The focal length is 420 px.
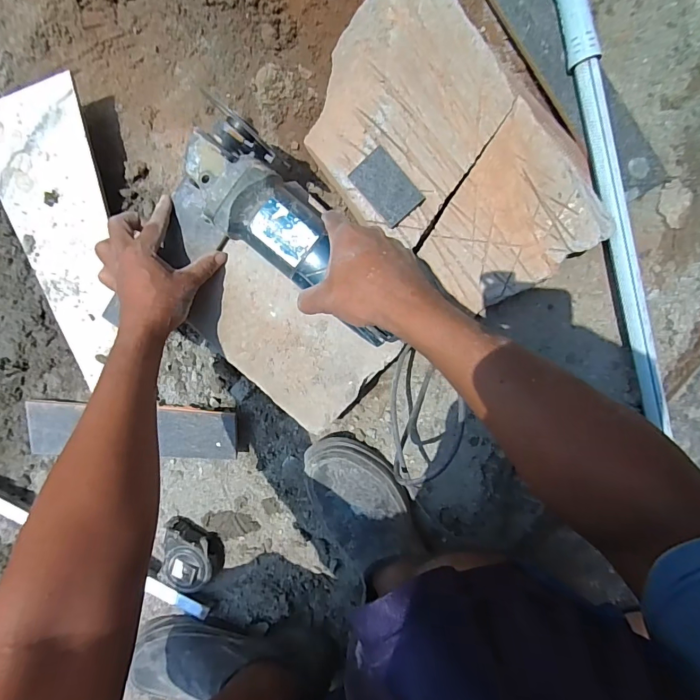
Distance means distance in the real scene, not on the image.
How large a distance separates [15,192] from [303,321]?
1.263 ft

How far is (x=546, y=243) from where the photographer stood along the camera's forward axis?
452 mm

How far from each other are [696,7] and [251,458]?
2.385ft

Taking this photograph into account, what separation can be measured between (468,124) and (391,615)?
1.436 feet

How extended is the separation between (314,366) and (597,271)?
0.355 metres

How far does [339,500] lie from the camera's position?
1.705ft

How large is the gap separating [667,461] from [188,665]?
582 mm

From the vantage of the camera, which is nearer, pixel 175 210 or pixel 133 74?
pixel 175 210

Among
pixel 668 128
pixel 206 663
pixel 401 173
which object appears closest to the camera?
pixel 401 173

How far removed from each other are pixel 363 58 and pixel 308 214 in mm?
195

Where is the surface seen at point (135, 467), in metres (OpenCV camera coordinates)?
(-0.162, 0.088, 0.314)

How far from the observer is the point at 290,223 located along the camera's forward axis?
370 millimetres

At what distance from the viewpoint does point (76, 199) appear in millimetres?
482

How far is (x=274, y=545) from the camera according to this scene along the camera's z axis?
0.587 metres

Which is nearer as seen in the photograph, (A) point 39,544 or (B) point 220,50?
(A) point 39,544

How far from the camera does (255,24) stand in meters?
0.486

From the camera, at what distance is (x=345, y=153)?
43.7 centimetres

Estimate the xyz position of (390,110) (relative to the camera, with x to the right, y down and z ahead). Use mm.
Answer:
(41, -246, 426)

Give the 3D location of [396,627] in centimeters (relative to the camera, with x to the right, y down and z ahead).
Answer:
(1.7, 10.4, 16.6)

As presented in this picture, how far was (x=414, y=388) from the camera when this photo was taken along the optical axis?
56.0cm

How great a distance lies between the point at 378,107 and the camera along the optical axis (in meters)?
0.425

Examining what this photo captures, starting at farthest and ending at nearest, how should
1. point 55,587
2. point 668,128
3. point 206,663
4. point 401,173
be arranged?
point 206,663
point 668,128
point 401,173
point 55,587

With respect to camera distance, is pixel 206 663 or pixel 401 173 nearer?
pixel 401 173
